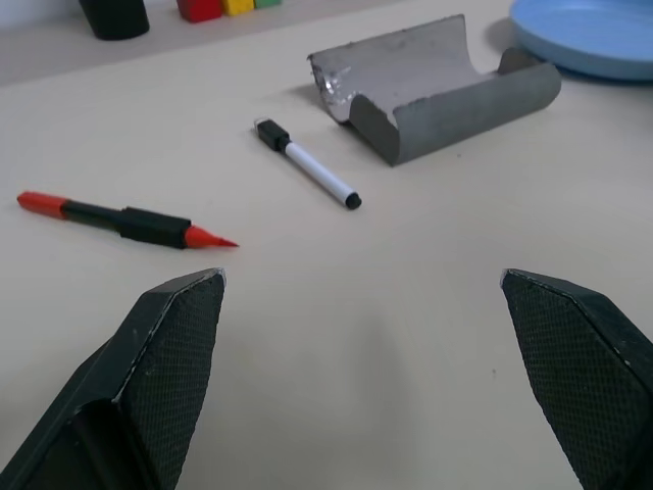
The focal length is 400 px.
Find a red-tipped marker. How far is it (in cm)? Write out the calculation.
Location: (139, 225)
Edge pixels: (124, 237), (130, 207)
Apparent size = √((130 - 124)² + (237 - 207)²) = 31 px
Real size ≈ 1.7 cm
Depth = focal length · real size / apparent size = 400 · 1.7 / 31 = 21.9 cm
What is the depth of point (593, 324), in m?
0.068
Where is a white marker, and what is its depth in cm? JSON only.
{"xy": [272, 135], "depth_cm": 27.0}
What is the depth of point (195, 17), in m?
0.471
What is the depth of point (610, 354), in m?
0.063
